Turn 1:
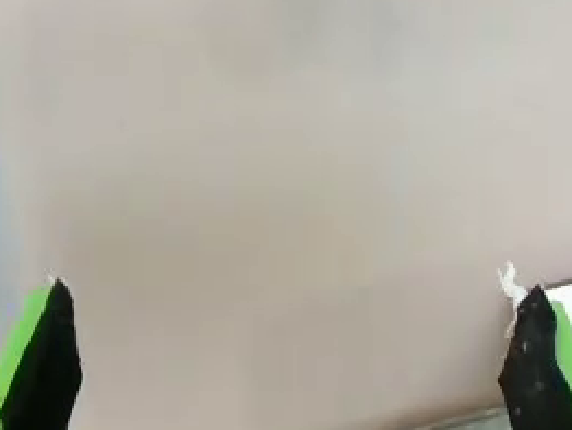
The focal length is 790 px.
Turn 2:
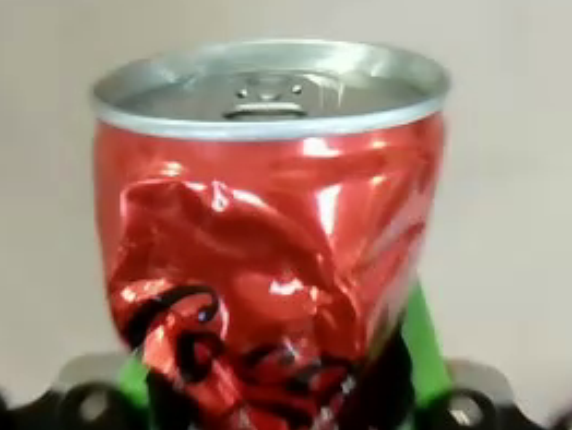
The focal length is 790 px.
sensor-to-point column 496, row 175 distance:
243 millimetres
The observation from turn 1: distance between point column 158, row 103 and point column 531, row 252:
167 millimetres
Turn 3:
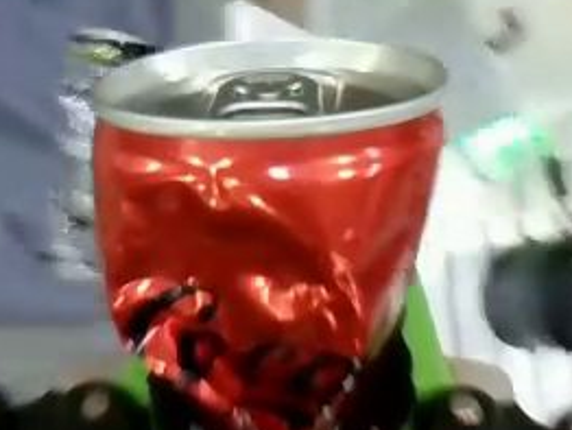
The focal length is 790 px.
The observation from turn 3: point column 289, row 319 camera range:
113 millimetres
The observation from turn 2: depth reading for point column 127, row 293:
120 millimetres
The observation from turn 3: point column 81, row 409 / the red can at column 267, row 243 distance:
36 millimetres
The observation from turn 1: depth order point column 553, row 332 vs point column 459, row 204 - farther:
point column 459, row 204
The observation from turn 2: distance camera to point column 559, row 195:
250 millimetres
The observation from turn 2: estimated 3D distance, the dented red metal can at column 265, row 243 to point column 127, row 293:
24 millimetres
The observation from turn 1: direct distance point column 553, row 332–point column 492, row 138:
195 millimetres
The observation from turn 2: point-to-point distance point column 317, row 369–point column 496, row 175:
143 millimetres
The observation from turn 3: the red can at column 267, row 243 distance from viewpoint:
109 millimetres
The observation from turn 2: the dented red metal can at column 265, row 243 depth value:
113 millimetres
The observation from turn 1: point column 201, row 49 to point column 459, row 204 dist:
123 millimetres
